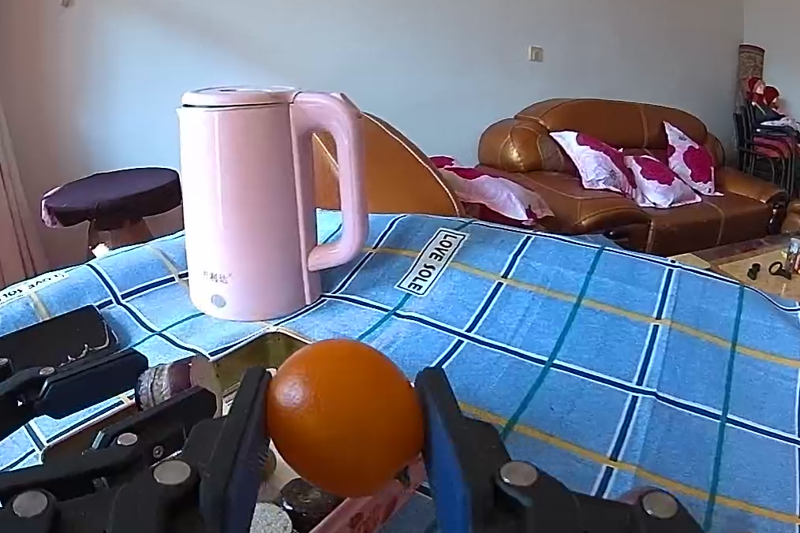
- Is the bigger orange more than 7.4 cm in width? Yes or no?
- no
